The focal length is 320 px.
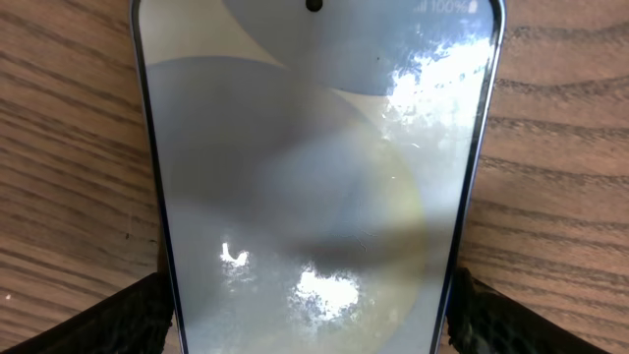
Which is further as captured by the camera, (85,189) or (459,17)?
(85,189)

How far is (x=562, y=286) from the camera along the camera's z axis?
0.313 feet

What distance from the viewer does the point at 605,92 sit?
0.251ft

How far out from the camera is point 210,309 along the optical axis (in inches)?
3.61

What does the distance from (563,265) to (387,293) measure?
2.10 inches

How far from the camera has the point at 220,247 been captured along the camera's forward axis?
0.085m

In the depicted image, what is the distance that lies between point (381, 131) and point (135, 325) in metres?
0.076

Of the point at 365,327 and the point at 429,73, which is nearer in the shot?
the point at 429,73

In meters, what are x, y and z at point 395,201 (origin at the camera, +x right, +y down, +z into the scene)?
(0.020, 0.006, 0.080)

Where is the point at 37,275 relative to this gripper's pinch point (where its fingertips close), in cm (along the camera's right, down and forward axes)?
(-8.5, -0.3, 0.3)

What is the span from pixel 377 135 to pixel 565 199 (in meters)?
0.057

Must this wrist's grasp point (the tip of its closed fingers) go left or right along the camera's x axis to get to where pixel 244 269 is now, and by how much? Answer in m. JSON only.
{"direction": "left", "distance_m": 0.018}

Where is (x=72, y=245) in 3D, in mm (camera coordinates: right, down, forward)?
(-72, 20, 94)

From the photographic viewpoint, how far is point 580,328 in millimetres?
101

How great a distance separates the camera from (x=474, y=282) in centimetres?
8.8

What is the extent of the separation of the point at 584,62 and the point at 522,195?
0.035 meters

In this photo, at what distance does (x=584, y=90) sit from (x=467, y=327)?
0.222 feet

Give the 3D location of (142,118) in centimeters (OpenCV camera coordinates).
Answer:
(-4.4, -1.5, 8.1)

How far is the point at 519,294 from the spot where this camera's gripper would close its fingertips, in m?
0.063

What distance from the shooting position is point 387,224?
82 millimetres

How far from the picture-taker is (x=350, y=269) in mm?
86

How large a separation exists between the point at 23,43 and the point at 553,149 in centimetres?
13.3

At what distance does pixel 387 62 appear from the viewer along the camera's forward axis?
6.9 cm
